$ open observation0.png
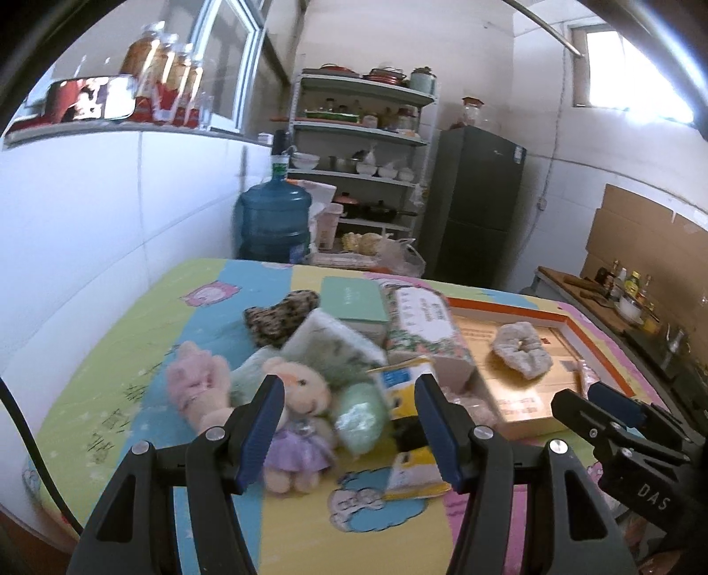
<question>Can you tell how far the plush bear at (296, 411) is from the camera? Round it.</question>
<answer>18 centimeters</answer>
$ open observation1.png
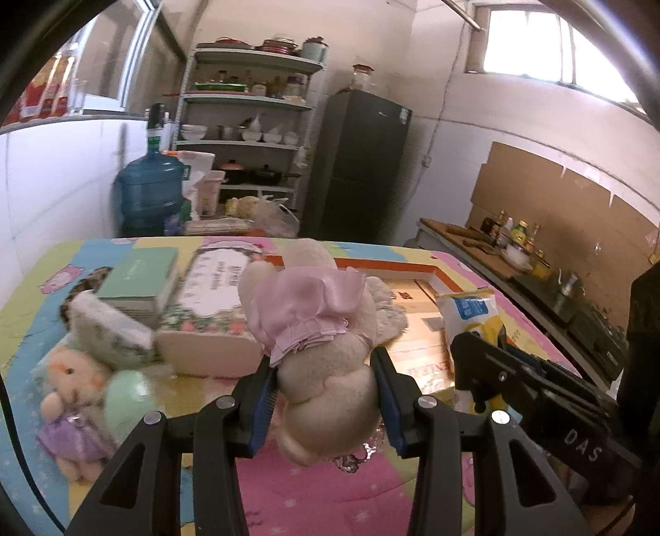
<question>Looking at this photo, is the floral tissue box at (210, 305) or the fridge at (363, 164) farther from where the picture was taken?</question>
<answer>the fridge</answer>
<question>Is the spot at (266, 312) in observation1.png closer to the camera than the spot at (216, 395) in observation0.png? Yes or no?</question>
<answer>yes</answer>
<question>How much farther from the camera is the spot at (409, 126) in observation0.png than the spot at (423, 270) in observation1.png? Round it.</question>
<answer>139 centimeters</answer>
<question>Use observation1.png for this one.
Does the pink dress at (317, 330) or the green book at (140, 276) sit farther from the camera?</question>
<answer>the green book</answer>
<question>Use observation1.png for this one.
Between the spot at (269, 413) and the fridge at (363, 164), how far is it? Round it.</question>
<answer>196 centimeters</answer>
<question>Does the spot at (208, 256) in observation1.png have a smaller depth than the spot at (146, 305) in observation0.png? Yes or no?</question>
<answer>yes</answer>
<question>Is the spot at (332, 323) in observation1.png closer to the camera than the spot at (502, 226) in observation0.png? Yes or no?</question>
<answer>yes</answer>
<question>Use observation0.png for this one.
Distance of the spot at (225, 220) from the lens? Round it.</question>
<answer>77 centimeters</answer>
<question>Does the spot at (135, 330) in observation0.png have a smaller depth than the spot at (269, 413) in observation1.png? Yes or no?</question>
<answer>no</answer>
